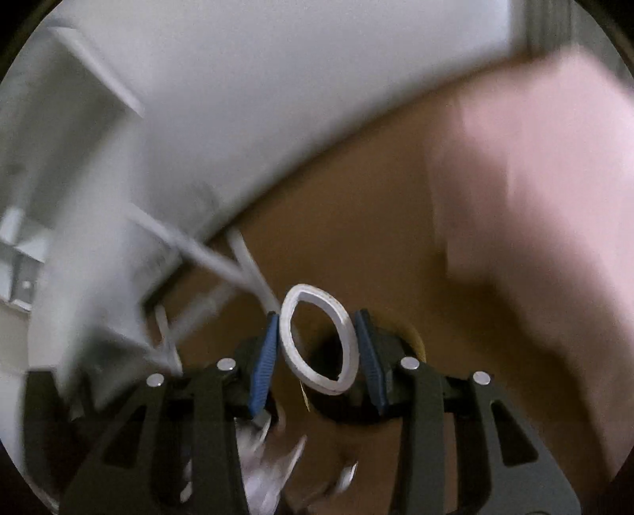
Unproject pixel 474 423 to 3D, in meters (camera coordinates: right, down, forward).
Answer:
(0.047, 0.049, 0.049)

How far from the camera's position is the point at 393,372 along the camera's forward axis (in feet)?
0.24

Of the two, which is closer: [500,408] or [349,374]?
[500,408]

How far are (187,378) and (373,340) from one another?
0.240ft

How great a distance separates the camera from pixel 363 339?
9.9 cm

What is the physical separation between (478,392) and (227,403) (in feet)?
0.26

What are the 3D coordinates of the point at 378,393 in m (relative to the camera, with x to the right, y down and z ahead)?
(0.020, 0.044, 0.069)

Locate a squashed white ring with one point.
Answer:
(349, 337)

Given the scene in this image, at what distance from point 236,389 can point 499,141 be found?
0.49 meters

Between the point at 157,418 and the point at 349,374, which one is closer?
the point at 157,418

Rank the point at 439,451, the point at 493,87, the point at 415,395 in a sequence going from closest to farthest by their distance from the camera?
the point at 439,451, the point at 415,395, the point at 493,87

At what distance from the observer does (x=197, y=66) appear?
14.45 inches

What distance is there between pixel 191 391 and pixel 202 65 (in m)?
0.61

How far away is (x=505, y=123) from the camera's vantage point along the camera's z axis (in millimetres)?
313

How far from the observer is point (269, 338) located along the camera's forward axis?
0.10 metres

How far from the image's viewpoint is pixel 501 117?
31.8cm

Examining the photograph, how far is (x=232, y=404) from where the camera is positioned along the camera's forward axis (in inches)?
2.49

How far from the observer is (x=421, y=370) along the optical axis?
0.07 m
